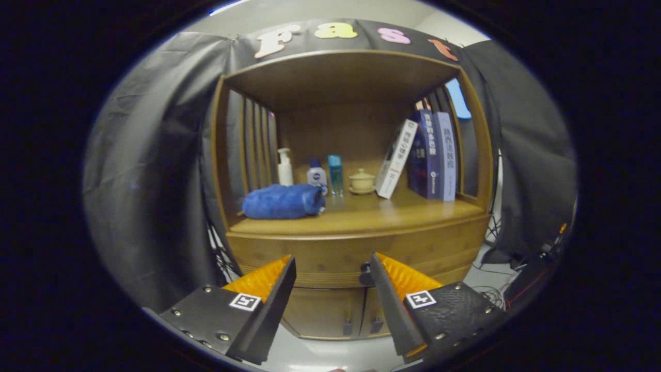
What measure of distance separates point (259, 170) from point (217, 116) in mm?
212

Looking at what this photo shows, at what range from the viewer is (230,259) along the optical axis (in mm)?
648

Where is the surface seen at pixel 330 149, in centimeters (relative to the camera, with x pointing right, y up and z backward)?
(-1.2, 17.5, -57.8)

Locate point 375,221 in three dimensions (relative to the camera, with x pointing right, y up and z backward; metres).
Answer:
(0.072, -0.058, -0.284)

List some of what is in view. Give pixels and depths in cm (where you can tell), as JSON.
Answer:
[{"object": "lidded cup", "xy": [362, 182], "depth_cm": 49.6}, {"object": "small white bottle", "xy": [316, 175], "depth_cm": 52.7}, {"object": "white pump bottle", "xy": [285, 168], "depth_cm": 50.6}, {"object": "floor", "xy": [474, 277]}, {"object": "rolled blue towel", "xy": [283, 201], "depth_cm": 32.5}, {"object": "shut drawer", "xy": [320, 261], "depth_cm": 27.0}]

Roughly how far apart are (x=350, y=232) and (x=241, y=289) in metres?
0.204

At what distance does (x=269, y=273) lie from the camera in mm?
109

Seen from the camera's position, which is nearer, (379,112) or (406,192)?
(406,192)

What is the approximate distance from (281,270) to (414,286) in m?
0.099

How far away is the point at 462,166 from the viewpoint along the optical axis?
0.328 metres

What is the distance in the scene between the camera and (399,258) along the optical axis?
0.852 feet

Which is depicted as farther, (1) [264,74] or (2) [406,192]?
(2) [406,192]

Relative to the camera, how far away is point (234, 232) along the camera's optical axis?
10.92 inches

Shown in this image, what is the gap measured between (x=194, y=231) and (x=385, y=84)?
92.8cm

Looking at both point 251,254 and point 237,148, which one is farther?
point 237,148

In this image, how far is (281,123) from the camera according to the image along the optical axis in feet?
1.841

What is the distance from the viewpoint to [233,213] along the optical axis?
299mm

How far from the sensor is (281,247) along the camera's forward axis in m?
0.266
